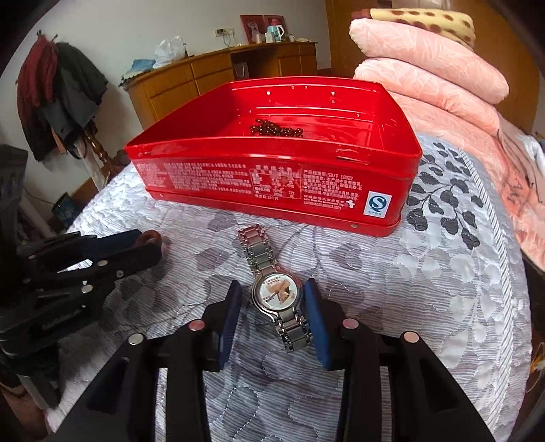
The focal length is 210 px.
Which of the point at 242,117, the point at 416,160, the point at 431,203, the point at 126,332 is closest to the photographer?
the point at 416,160

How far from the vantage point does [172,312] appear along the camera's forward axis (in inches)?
4.82

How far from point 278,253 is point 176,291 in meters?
0.078

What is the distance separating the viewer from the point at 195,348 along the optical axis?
61mm

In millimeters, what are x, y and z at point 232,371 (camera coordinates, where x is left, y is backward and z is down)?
(22, -97, 78)

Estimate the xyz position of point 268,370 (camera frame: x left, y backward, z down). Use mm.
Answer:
(2, -96, 75)

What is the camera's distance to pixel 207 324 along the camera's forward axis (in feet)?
0.249

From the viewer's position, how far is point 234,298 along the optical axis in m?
0.099

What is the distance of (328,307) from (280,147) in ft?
0.291

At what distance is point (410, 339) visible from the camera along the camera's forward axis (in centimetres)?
6.1

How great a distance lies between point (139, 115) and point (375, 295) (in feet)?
6.445

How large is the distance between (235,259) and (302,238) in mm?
50

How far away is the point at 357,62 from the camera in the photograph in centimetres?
252.0

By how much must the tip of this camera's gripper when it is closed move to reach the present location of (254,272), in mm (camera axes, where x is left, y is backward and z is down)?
(13, -5, -10)

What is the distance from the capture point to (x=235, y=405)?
0.273ft

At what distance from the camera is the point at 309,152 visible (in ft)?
0.356

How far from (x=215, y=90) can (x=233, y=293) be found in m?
0.306

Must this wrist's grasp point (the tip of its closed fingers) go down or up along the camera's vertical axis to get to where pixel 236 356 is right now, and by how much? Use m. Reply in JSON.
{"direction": "down", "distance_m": 0.034}

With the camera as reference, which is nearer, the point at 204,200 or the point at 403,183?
the point at 403,183

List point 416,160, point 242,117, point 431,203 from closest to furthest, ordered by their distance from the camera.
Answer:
point 416,160, point 431,203, point 242,117

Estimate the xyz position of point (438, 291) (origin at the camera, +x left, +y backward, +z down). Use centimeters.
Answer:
(-11.2, -10.5, 4.1)

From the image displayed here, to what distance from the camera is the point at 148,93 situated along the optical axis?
3.308 feet

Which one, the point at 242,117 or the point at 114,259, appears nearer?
the point at 114,259

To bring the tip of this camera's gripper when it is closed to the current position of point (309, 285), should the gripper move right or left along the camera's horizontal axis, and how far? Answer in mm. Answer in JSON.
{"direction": "right", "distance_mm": 19}

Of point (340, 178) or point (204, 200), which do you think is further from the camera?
point (204, 200)

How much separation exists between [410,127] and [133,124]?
2.020 meters

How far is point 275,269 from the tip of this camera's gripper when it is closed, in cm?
1.3
